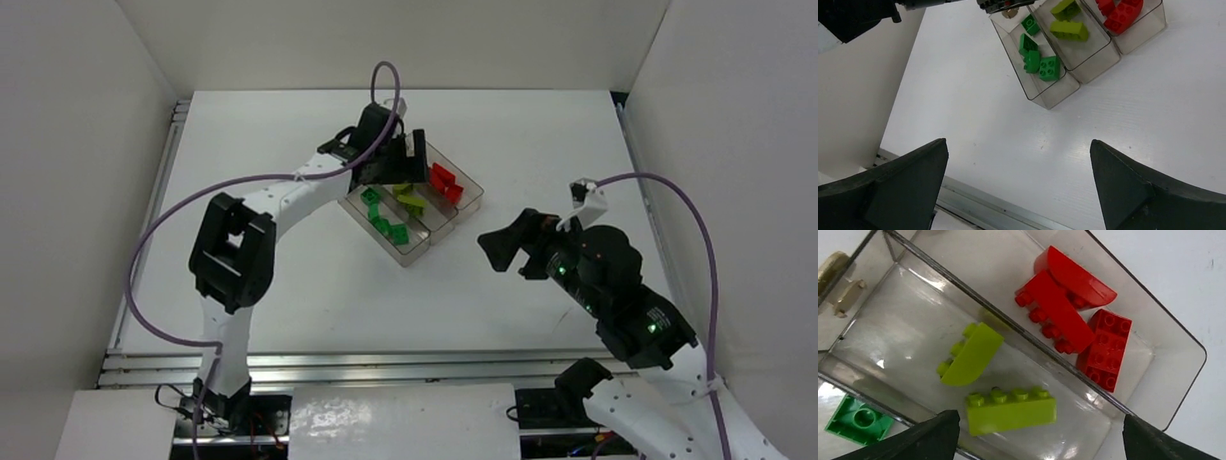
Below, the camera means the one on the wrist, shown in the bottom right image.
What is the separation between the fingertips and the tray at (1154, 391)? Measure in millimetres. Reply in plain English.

About 154 mm.

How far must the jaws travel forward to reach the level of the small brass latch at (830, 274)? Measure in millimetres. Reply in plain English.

That'd be 61 mm.

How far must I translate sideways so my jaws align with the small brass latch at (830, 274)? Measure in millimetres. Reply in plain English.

109 mm to the left, more or less.

